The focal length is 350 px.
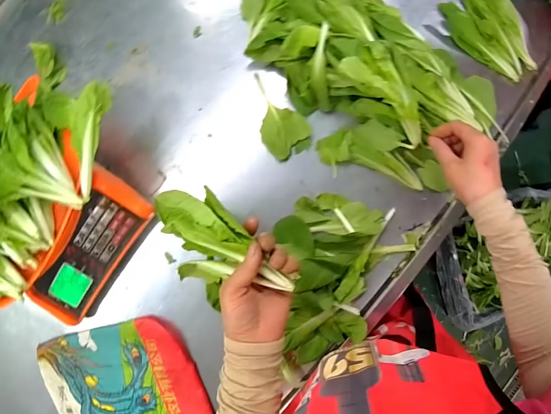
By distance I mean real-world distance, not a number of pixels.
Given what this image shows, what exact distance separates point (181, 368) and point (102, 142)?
0.370m

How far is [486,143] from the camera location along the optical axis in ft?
1.091

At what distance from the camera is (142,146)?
20.05 inches

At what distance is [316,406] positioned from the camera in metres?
0.253

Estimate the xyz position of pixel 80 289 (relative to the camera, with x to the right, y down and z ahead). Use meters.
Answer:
(-0.295, 0.111, 0.448)

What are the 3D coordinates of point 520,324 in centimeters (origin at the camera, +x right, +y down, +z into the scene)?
(27.0, 12.6, 29.9)

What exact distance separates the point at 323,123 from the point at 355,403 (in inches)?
14.84

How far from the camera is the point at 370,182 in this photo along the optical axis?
0.494 m

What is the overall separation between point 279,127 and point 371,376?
34.3 centimetres

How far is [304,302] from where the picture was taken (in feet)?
1.445

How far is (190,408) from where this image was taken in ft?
1.526

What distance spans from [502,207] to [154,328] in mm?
484

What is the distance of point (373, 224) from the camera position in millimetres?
472

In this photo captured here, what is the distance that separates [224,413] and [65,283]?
304mm

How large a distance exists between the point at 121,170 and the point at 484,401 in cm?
54.4

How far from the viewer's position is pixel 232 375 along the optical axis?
0.323 meters

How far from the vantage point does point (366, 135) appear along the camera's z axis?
0.458 metres

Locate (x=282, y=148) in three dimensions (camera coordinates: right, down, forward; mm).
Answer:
(8, -82, 485)

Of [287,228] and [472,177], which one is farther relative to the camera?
[287,228]
